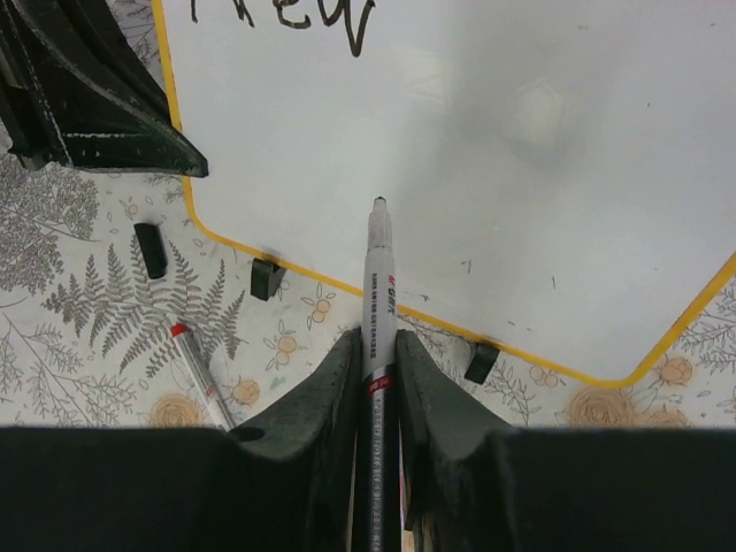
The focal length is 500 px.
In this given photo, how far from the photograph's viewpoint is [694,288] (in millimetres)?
225

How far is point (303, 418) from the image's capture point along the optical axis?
3.27 inches

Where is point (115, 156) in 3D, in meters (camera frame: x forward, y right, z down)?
(0.302, -0.151, -0.071)

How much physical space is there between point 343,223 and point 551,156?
123mm

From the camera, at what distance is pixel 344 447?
0.085 meters

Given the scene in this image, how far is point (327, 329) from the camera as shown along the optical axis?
0.346 meters

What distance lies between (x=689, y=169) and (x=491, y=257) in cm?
9.9

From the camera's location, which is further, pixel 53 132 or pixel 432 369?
pixel 53 132

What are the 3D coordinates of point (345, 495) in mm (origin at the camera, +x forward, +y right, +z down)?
(87, -4, 39)

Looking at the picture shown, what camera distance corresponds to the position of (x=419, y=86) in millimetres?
222

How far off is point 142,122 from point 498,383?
270 mm

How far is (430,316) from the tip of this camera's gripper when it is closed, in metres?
0.164

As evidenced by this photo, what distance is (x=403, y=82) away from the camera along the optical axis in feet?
0.735

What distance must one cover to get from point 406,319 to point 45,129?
244 mm

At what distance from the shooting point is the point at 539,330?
27.8 cm

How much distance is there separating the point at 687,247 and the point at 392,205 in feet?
0.464

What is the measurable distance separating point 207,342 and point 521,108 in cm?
26.1

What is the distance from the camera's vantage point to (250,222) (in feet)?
1.060

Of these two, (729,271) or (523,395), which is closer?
(729,271)

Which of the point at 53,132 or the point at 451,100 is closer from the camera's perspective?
the point at 451,100

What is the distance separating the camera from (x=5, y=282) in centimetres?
38.4

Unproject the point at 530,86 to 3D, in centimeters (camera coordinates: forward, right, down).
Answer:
(20.3, 6.7, -7.8)

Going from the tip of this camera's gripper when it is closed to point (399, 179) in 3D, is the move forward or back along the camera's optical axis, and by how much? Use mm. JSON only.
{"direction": "forward", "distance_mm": 108}

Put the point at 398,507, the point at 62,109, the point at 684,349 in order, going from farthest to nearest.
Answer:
1. the point at 684,349
2. the point at 62,109
3. the point at 398,507

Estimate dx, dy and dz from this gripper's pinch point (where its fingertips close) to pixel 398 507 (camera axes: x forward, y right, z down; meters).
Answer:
(-0.049, 0.003, 0.027)

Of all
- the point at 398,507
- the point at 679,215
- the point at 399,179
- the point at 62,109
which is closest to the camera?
the point at 398,507

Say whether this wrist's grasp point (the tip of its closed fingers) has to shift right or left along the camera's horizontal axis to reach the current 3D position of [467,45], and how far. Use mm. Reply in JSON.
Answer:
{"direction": "right", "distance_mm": 37}
